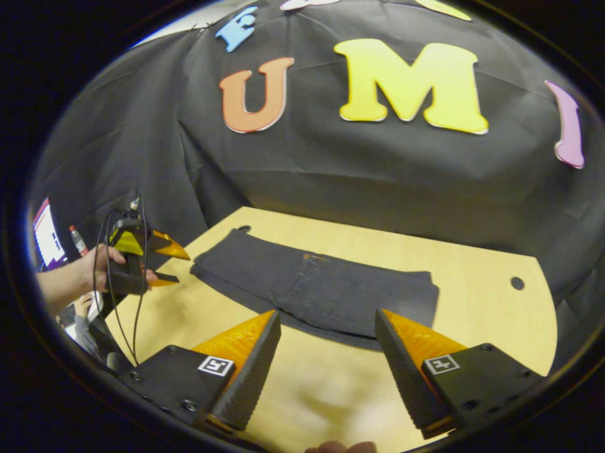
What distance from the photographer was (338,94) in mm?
467

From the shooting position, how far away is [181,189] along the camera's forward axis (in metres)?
0.866

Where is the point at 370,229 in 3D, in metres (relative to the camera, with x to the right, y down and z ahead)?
(0.234, 0.011, 0.673)

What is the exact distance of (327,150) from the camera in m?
0.594

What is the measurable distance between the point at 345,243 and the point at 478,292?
0.430m

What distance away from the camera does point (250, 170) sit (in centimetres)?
78.3

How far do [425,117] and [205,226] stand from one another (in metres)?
1.084

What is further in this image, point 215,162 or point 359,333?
point 215,162

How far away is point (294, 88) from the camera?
20.55 inches

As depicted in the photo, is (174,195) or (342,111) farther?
(174,195)

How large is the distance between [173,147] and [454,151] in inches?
42.59

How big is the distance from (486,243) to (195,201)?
122.1cm

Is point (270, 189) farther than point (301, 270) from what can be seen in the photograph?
Yes

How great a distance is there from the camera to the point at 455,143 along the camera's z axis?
1.174ft

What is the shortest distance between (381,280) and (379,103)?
514 mm

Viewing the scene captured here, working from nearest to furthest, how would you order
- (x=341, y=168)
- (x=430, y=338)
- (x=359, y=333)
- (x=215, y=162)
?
(x=430, y=338) < (x=359, y=333) < (x=341, y=168) < (x=215, y=162)

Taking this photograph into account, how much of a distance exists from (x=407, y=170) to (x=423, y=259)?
0.291 meters

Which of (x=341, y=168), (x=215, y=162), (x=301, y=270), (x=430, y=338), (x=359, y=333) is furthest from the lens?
(x=215, y=162)

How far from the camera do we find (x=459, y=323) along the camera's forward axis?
0.280 meters

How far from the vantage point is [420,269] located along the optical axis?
1.509 ft

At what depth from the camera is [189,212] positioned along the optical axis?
0.944 meters

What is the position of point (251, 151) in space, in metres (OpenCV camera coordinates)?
(-0.206, -0.331, 0.732)

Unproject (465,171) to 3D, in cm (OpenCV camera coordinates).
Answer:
(41.5, -16.9, 38.0)
